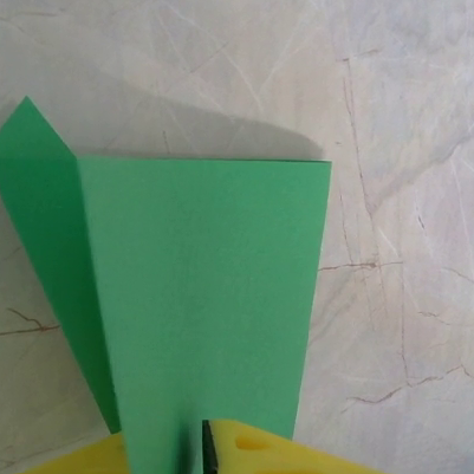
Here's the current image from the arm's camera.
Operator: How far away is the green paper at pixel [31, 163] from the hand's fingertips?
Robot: Approximately 6.1 centimetres.
